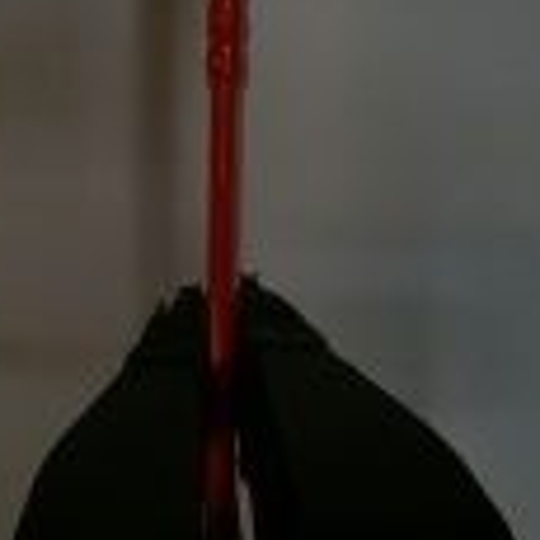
[request] What's the length of the vector from the spot at (354, 171) to the spot at (11, 424)?
A. 17.0 cm B. 6.5 cm C. 4.0 cm D. 10.5 cm
[reply] D
[request] If I'm looking through this camera, how far away is the spot at (110, 119)?
A. 30.1 cm B. 18.8 cm
[reply] B
[request] Depth to the spot at (457, 331), please.
A. 5.1 cm B. 9.8 cm C. 18.7 cm
[reply] C
[request] Estimate how far from the lens the spot at (354, 171) is.
A. 12.7 cm B. 18.6 cm C. 27.2 cm D. 8.6 cm
[reply] B
[request] Please report the distance between the lens and the spot at (11, 424).
A. 12.1 cm B. 19.6 cm
[reply] B
[request] Give me the range from the camera to the spot at (406, 316).
A. 11.0 cm B. 18.8 cm
[reply] B
[request] At what distance from the camera does the spot at (63, 96) appear?
A. 18.8 cm B. 26.7 cm C. 13.3 cm
[reply] A
